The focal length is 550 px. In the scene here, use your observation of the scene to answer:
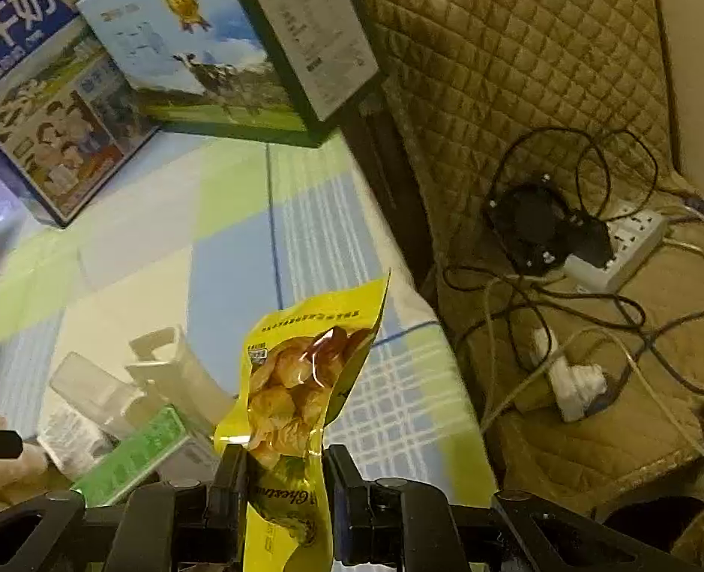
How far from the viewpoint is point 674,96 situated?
67.9cm

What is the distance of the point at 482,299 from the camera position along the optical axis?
2.356 feet

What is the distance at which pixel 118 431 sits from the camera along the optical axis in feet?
0.97

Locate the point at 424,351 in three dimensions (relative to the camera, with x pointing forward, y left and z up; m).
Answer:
(0.321, -0.042, -0.037)

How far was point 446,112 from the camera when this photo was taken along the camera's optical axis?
25.70 inches

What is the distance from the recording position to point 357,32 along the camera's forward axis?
49.1cm

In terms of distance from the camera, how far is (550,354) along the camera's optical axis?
60.0 cm

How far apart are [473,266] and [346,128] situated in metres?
0.31

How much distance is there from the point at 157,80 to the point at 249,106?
0.14 m

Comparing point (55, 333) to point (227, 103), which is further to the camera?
point (227, 103)

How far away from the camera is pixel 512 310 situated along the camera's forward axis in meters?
0.69

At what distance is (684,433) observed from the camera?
51.8 centimetres

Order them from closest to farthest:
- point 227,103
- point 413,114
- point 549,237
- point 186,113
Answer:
1. point 227,103
2. point 186,113
3. point 413,114
4. point 549,237

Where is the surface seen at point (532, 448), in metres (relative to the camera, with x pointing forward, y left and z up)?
(0.572, -0.200, -0.173)

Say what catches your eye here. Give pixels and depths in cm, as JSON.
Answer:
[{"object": "chestnut snack pouch", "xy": [297, 405], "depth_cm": 12.3}, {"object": "green packet", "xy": [136, 450], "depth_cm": 27.0}]

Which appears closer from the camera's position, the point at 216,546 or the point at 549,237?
the point at 216,546

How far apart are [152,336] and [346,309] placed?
0.603 ft

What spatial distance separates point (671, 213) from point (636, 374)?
26.7 cm
